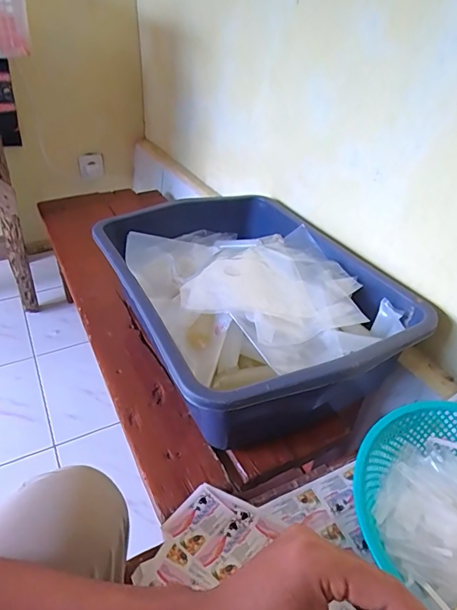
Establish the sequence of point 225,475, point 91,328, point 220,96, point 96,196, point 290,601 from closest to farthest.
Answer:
point 290,601
point 225,475
point 91,328
point 220,96
point 96,196

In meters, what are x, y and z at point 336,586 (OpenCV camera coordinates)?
(0.057, 0.149, 0.231)

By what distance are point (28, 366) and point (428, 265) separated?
36.13 inches

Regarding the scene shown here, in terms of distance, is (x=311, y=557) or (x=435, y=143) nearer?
(x=311, y=557)

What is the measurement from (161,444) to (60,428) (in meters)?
0.46

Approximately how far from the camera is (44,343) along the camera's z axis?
1.15 metres

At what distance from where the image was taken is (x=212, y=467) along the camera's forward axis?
1.779ft

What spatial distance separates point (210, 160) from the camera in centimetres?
120.8

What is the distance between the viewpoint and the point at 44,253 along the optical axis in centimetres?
151.4

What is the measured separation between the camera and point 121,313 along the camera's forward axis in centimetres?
78.9

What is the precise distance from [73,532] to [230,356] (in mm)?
285

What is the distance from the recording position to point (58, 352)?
1.12 metres

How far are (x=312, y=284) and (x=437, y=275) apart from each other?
0.576 ft

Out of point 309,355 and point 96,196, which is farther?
point 96,196

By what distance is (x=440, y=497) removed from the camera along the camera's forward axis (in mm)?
429

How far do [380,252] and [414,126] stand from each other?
0.603ft

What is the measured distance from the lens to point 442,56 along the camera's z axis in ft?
1.75

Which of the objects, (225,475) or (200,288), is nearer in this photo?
(225,475)

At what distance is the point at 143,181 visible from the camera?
53.80 inches

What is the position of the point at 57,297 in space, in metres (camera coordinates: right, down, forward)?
(-0.525, -0.023, 1.318)

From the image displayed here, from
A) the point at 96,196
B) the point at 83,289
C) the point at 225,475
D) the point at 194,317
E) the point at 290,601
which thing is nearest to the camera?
the point at 290,601

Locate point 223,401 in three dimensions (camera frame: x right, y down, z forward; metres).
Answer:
(-0.005, 0.099, 0.444)

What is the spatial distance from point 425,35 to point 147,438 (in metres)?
0.64
